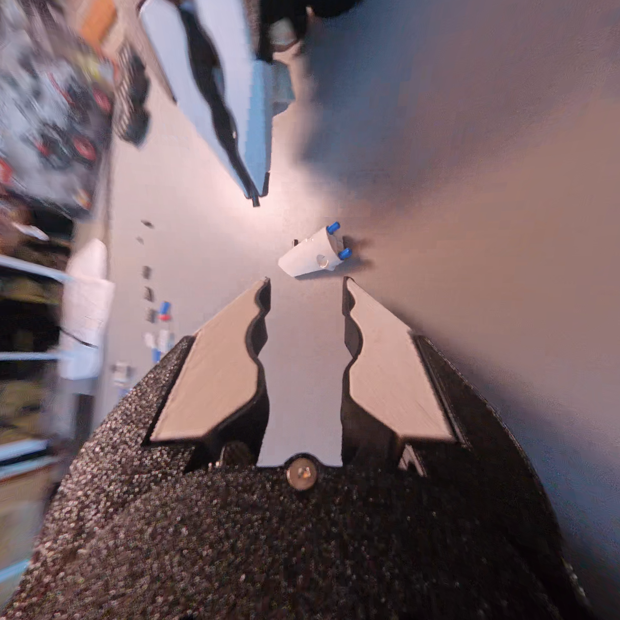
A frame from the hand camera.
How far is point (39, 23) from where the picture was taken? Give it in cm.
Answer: 37.5 centimetres
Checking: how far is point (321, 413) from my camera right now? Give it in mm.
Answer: 175 millimetres
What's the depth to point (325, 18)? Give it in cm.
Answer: 19.7 centimetres
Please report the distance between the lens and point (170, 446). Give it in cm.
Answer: 6.1 centimetres
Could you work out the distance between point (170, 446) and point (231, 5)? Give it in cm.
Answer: 18.0 centimetres
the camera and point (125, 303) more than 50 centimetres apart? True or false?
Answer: false
